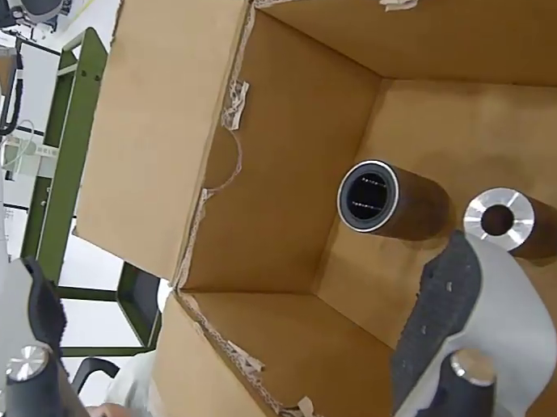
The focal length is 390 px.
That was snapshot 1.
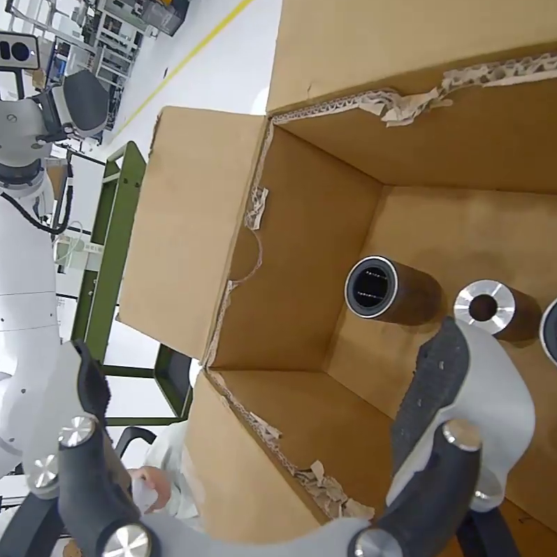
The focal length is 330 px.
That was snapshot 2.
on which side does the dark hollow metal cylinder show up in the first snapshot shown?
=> Right.
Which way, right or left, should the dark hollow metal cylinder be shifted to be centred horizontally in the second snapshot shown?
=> Left.
